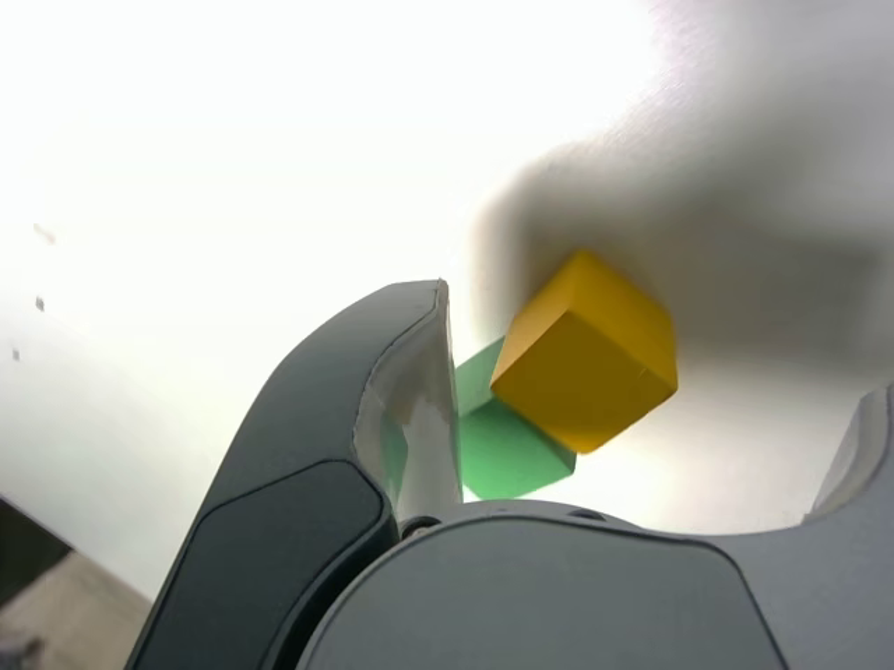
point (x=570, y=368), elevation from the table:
4 centimeters
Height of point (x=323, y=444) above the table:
12 centimeters
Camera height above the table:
17 centimeters
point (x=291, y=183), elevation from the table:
0 centimeters
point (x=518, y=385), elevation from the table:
4 centimeters
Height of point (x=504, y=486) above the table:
4 centimeters
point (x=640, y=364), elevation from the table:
4 centimeters
